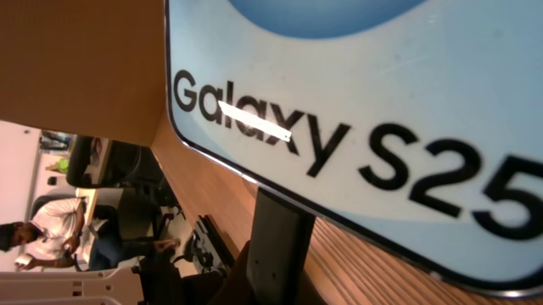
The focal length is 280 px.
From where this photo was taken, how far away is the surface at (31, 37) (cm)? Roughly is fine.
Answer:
about 56 cm
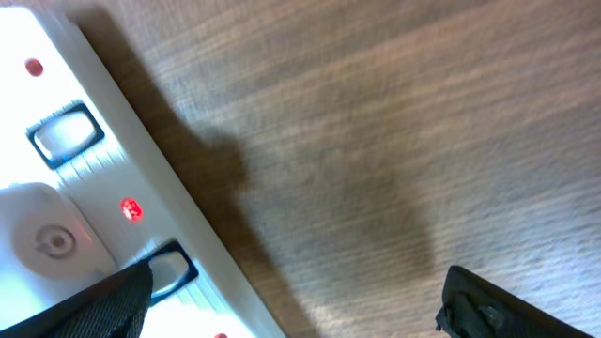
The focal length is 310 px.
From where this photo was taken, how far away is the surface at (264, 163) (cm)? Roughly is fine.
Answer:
about 11 cm
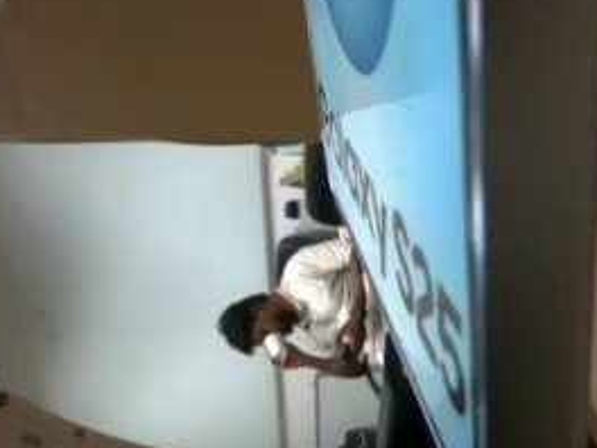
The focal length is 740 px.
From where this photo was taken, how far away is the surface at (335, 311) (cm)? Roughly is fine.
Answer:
about 253 cm
